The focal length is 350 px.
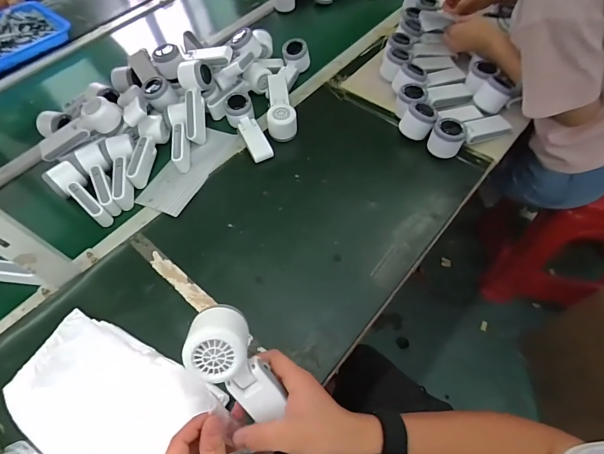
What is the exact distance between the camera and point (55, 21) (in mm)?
1042

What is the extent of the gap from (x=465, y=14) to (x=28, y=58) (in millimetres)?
1137

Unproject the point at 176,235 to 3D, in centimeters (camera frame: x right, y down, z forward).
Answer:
(-21.9, 1.5, 60.3)

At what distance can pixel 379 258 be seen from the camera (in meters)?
0.56

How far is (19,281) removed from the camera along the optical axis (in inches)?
23.41

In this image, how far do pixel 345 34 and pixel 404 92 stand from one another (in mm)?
514

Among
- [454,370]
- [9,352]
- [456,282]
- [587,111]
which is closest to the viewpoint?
[9,352]

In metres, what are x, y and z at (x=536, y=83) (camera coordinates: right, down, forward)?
(0.402, -0.246, 0.594)

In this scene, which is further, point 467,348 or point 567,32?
point 467,348

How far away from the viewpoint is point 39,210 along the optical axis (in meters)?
0.93

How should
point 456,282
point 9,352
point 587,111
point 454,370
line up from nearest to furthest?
1. point 9,352
2. point 587,111
3. point 454,370
4. point 456,282

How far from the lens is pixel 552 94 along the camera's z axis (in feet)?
1.93

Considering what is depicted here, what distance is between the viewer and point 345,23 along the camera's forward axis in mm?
1051

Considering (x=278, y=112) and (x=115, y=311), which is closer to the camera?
(x=115, y=311)

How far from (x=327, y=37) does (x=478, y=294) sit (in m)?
1.01

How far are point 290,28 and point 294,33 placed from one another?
0.02 m

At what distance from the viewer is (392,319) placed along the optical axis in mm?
1261

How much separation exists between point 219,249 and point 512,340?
1.05m

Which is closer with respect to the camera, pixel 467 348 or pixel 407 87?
pixel 407 87

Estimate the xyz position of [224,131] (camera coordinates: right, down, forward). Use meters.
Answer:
(-0.172, -0.212, 0.772)

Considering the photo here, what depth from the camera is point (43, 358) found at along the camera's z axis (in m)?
0.47

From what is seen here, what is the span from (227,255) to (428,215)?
1.151 feet

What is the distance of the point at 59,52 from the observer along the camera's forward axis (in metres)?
1.00
